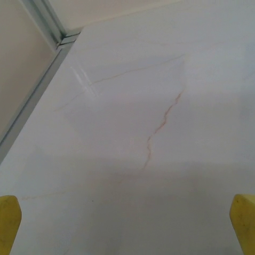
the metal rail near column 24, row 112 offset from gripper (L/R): 16 cm to the left.
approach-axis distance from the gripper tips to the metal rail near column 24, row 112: 25 cm.
